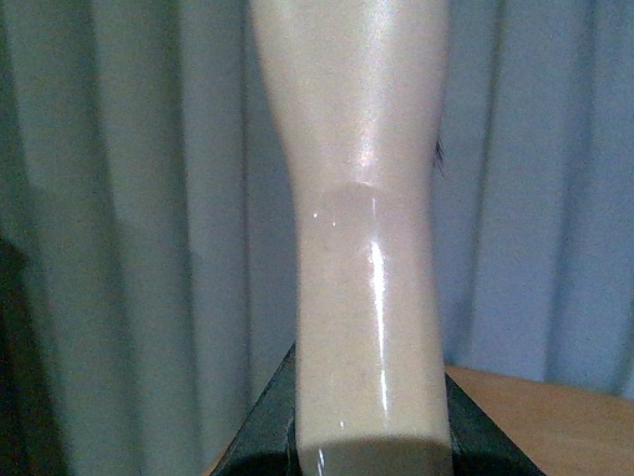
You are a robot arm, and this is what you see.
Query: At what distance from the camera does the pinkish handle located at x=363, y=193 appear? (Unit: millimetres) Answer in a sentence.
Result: I'd estimate 78 mm.
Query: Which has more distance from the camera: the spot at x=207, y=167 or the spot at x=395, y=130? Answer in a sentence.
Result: The spot at x=207, y=167 is deeper.
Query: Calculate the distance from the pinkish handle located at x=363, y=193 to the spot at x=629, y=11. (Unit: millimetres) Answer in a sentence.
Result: They're about 591 mm apart.
